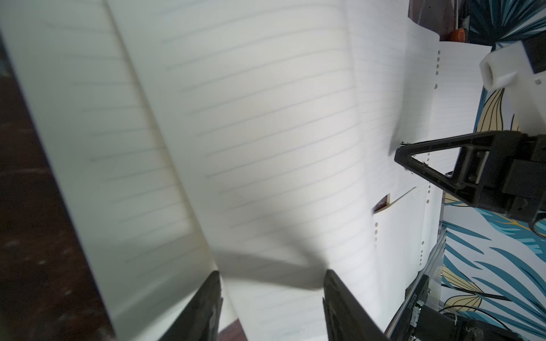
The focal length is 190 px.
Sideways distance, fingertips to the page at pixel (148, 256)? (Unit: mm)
57 mm to the left, approximately.
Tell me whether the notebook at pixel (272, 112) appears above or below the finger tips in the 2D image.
In the 2D image, the notebook at pixel (272, 112) is above the finger tips.
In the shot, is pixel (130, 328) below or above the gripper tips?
Pixel (130, 328) appears below the gripper tips in the shot.
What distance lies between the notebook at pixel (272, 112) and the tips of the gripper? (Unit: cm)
Something like 7.4 cm.
